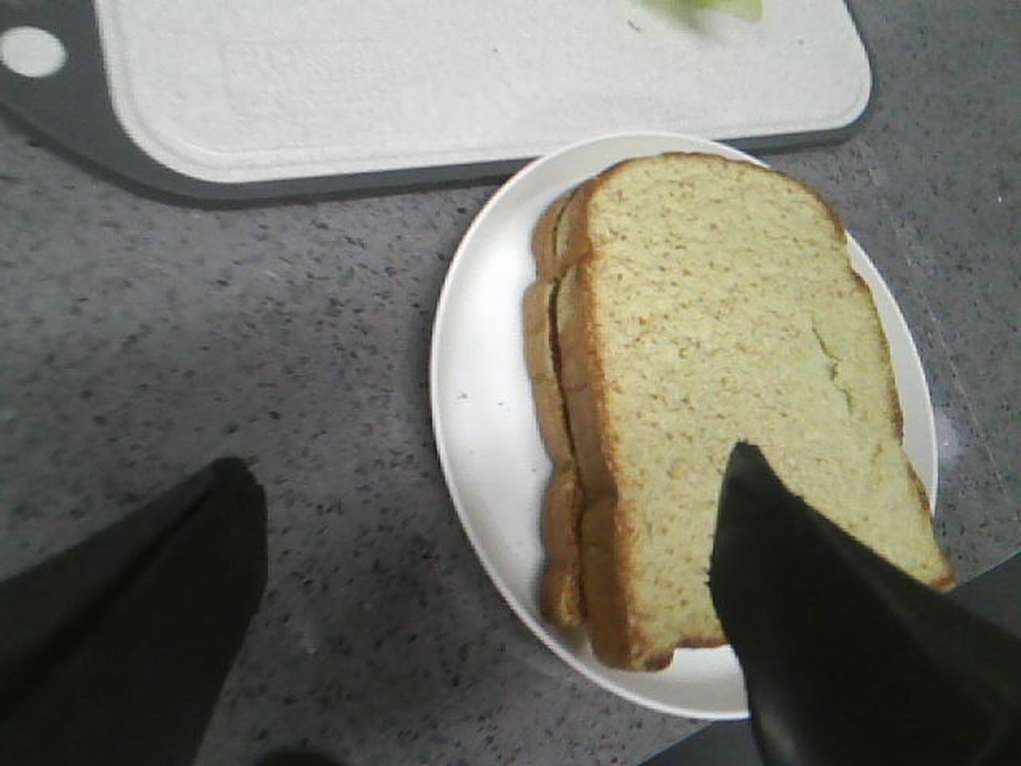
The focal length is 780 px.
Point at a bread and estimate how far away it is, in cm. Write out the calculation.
Pixel: (713, 323)
Edges: (546, 442), (885, 346)
Apparent size = √((885 - 546)² + (442 - 346)²) = 352 px
Actual size ≈ 11.3 cm
Distance from the camera = focal length × actual size / apparent size = 780 × 11.3 / 352 = 25.0 cm
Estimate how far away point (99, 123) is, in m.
0.212
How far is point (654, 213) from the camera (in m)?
0.233
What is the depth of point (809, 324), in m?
0.242
